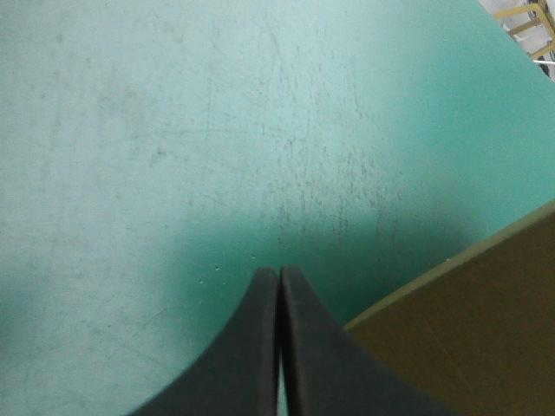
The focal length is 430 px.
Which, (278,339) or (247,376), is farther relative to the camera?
(278,339)

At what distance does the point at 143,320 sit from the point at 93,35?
0.530 feet

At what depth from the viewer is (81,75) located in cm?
23.6

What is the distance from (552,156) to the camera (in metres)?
0.779

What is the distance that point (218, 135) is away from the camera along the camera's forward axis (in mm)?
291

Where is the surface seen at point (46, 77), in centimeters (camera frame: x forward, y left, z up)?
(22.4, 11.8, 5.6)

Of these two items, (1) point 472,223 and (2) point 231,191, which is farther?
(1) point 472,223

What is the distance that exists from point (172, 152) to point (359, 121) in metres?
0.202

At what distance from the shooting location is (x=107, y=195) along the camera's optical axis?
0.769ft

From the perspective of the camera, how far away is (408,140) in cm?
45.7

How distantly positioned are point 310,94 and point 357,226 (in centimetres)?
12.1

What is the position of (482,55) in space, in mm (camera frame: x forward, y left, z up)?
(637, -306, 192)

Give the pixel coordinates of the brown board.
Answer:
[468,328]

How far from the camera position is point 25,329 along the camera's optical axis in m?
0.199

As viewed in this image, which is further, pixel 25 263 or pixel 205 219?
pixel 205 219

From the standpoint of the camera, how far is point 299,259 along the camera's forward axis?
1.054 ft

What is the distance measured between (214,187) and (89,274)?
9.3 cm

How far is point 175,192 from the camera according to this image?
0.262m
